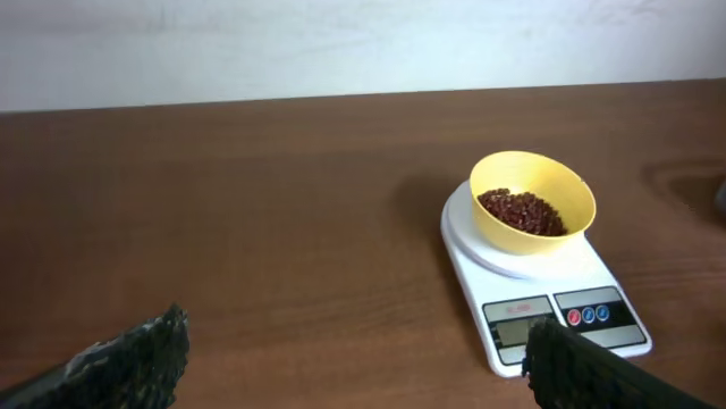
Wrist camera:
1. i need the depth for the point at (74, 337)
approximately 32.7 centimeters
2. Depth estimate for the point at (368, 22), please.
approximately 55.3 centimeters
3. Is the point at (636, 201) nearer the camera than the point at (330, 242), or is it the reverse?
the point at (330, 242)
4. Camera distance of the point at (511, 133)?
approximately 57.3 centimeters
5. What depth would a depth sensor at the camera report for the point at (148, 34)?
approximately 51.6 centimeters
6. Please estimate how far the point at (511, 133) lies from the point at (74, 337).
approximately 59.5 centimeters
